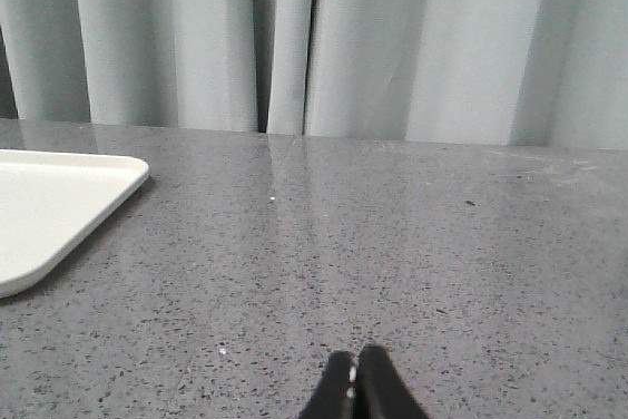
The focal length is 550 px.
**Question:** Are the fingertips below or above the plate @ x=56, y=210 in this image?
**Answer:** below

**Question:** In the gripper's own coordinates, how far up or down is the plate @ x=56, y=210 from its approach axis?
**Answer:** 4.6 centimeters down

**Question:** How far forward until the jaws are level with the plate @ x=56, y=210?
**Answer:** 27.6 centimeters

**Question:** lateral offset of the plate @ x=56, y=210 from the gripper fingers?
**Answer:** 21.6 centimeters to the left

